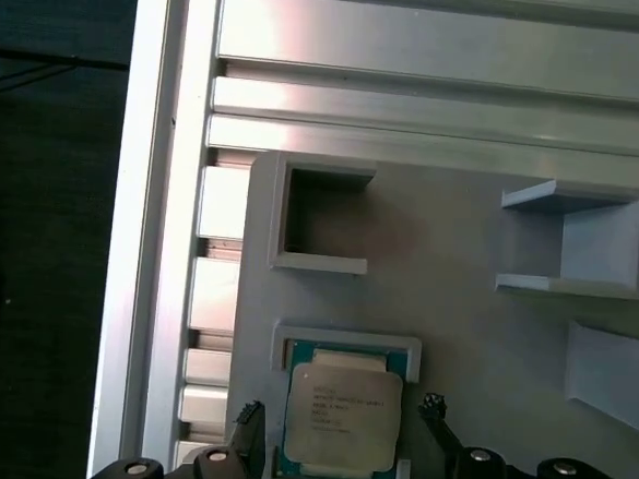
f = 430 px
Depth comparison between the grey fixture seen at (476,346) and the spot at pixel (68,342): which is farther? the spot at pixel (68,342)
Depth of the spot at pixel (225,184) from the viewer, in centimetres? 18.8cm
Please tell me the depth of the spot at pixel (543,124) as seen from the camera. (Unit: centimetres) 19.3cm
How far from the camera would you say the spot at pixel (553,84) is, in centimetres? 19.3cm
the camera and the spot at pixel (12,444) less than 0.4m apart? nope
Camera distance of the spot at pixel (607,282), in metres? 0.153m
